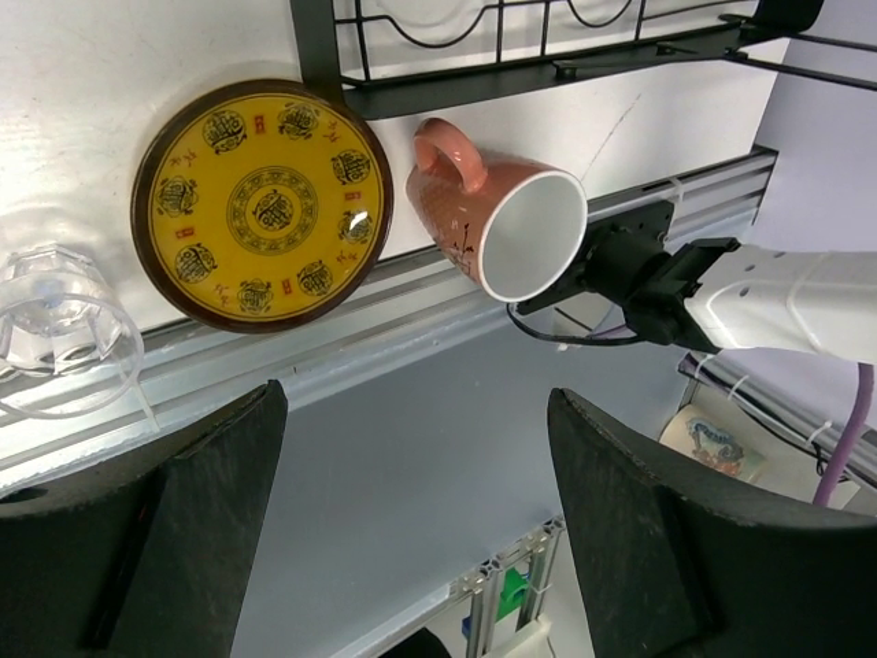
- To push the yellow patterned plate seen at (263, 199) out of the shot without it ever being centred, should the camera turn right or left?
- right
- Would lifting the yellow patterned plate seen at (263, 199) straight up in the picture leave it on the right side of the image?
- no
